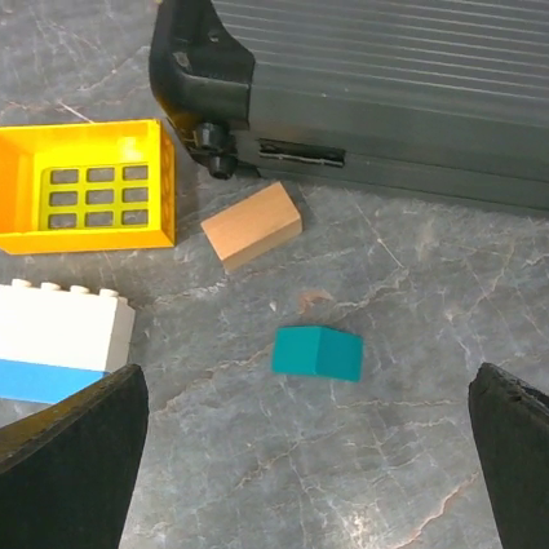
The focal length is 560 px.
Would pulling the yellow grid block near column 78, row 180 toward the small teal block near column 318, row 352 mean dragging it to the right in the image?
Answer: yes
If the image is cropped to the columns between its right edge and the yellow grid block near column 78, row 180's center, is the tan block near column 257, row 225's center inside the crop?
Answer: yes
